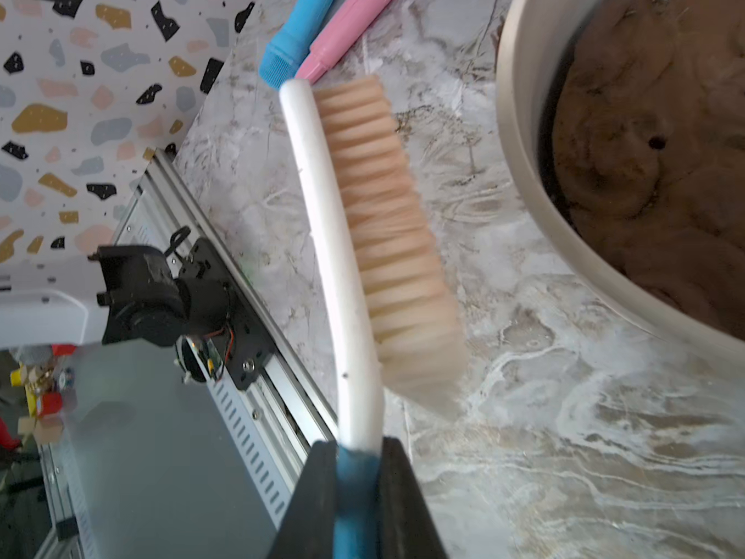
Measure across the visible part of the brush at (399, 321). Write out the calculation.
Real size ≈ 3.3 cm
Edges: (330, 329), (458, 315)
Apparent size = √((458 − 330)² + (329 − 315)²) = 129 px
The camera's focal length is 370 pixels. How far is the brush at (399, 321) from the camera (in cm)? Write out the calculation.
Depth = focal length × real size / apparent size = 370 × 3.3 / 129 = 9.5 cm
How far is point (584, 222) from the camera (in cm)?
18.0
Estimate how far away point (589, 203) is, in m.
0.179
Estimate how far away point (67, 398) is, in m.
0.664
